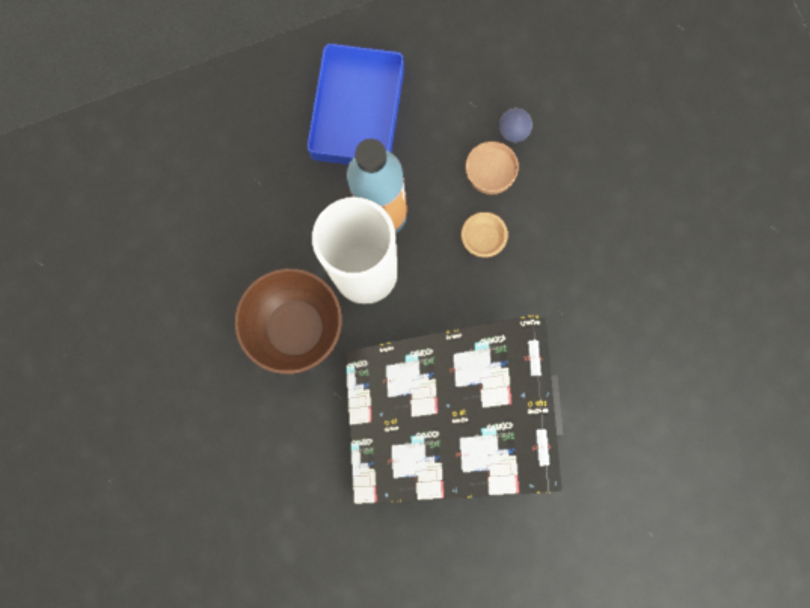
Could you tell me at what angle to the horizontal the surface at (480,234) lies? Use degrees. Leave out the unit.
1
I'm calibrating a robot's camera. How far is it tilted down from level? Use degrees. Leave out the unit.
77
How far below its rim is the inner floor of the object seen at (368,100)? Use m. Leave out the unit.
0.02
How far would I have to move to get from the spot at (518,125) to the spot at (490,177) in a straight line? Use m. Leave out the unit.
0.07
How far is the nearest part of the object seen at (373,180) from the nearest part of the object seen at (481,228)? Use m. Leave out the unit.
0.07
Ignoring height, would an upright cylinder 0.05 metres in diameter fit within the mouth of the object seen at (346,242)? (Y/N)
Y
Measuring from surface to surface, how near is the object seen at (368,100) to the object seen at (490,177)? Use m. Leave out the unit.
0.09
